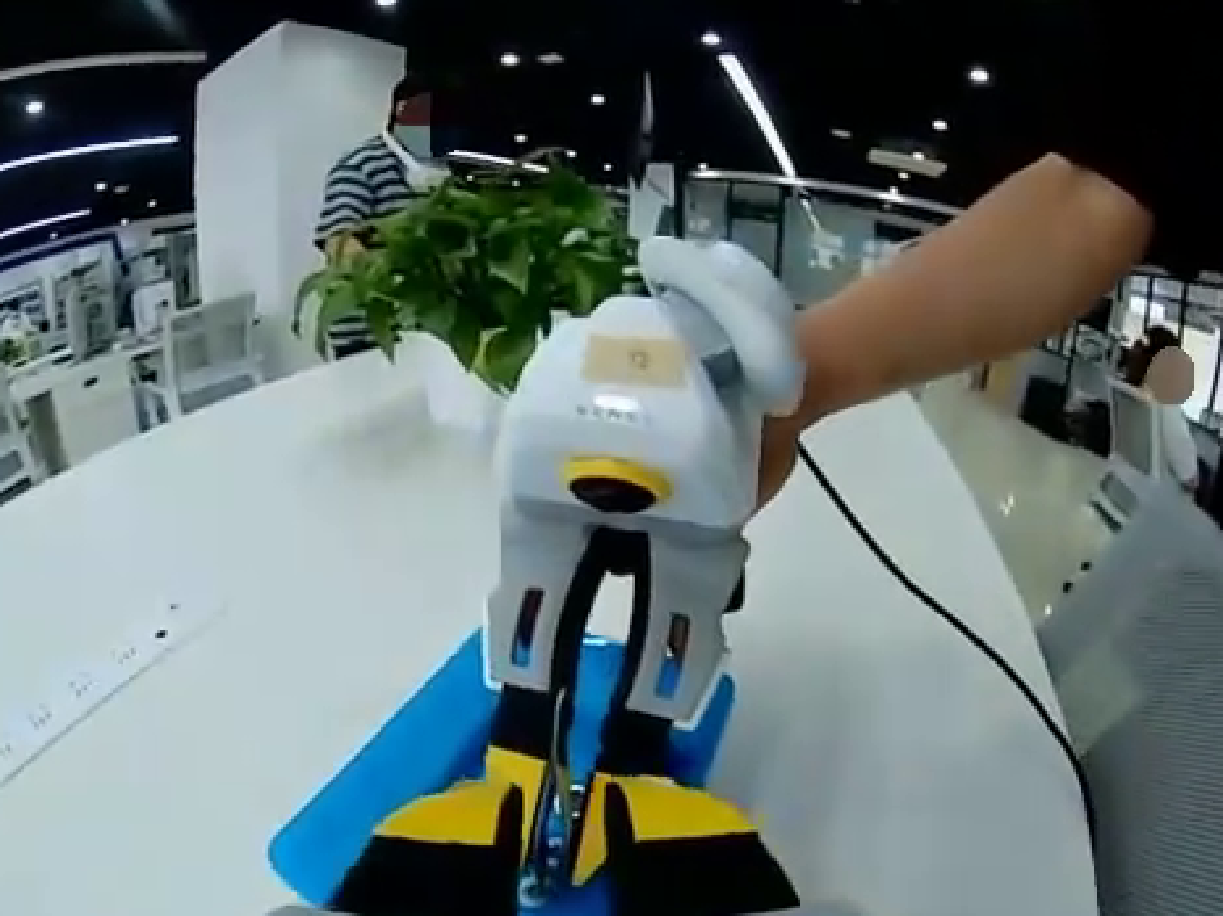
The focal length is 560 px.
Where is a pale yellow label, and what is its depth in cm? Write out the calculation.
Pixel: (615, 360)
Edge pixels: (586, 358), (686, 364)
Size in pixels = sqrt((686 - 586)^2 + (364 - 358)^2) = 100 px
Actual size: about 2.4 cm
Distance from the camera = focal length * actual size / size in pixels = 560 * 2.4 / 100 = 13.4 cm
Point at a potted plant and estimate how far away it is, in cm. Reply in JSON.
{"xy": [492, 255], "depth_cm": 49.0}
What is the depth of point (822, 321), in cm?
20.7
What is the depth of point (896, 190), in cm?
436.4
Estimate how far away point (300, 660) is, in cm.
31.1
